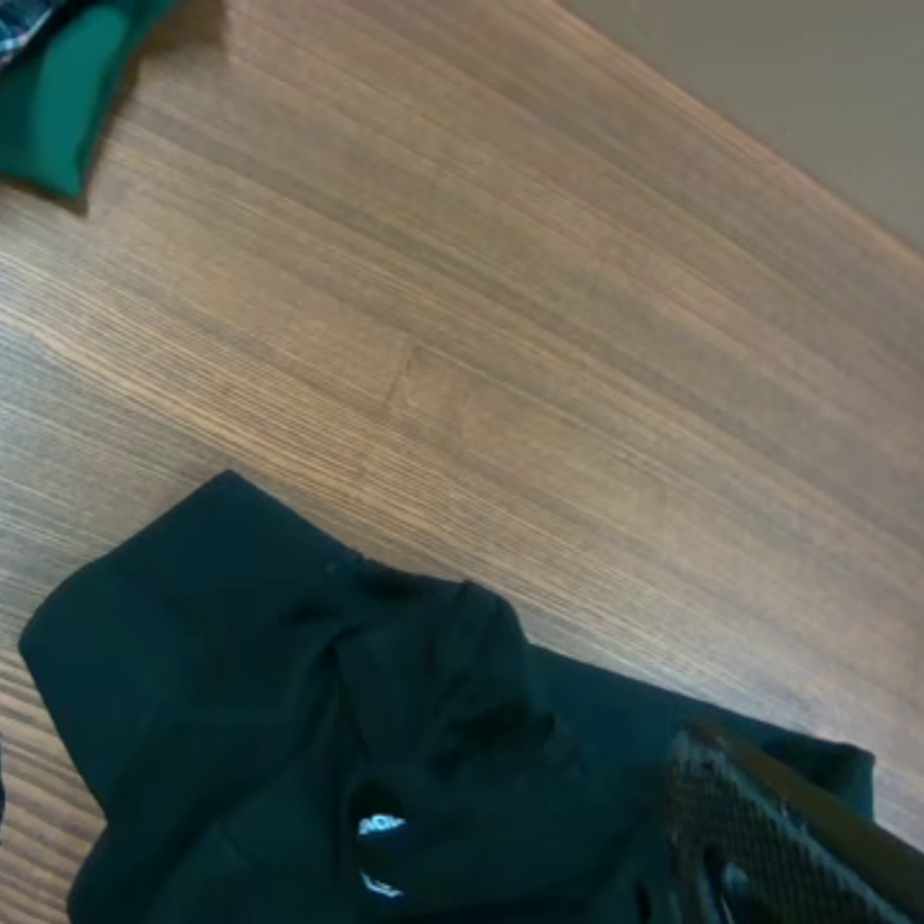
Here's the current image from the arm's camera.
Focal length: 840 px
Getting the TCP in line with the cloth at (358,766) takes 0 inches right and 7 inches down.
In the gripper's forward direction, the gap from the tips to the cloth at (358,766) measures 7 inches.
